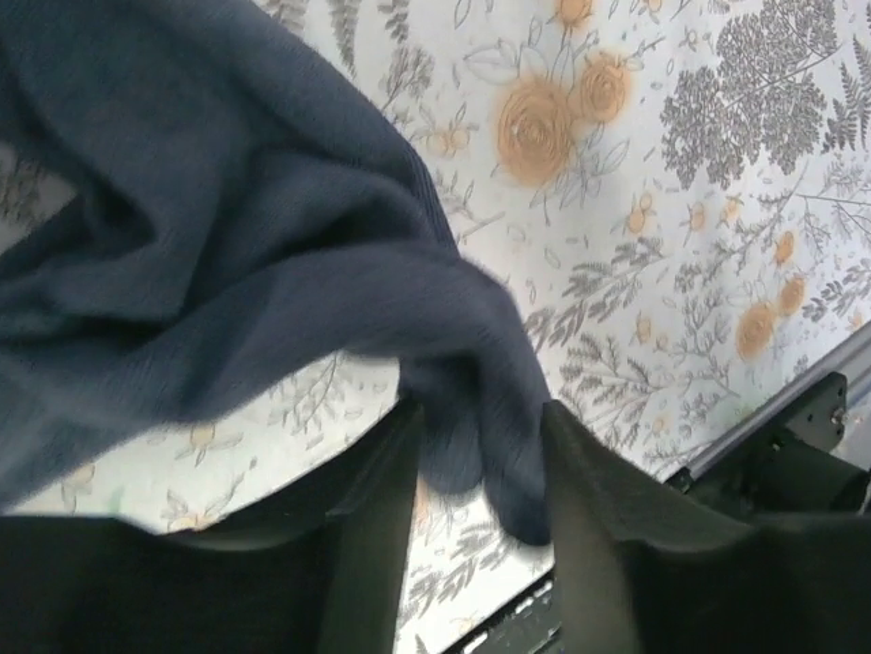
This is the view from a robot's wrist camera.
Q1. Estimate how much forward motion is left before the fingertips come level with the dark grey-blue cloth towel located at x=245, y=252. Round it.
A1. 5 cm from the fingertips.

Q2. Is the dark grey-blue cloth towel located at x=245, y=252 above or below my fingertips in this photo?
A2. In the photo, the dark grey-blue cloth towel located at x=245, y=252 is above the fingertips.

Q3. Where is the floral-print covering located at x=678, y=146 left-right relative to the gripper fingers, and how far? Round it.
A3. 10 cm to the right to line up with the floral-print covering located at x=678, y=146.

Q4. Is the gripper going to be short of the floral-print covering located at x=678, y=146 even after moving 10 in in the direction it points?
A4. no

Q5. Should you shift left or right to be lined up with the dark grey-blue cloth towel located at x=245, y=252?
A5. Confirmed: left.

